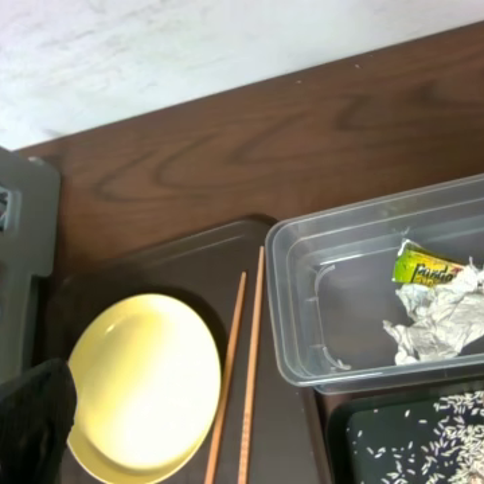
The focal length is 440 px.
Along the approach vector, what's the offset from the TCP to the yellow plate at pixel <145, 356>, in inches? ~11.8 inches
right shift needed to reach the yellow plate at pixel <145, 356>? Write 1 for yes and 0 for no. 0
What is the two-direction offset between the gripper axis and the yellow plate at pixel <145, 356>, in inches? 5.9 inches left, 9.3 inches down
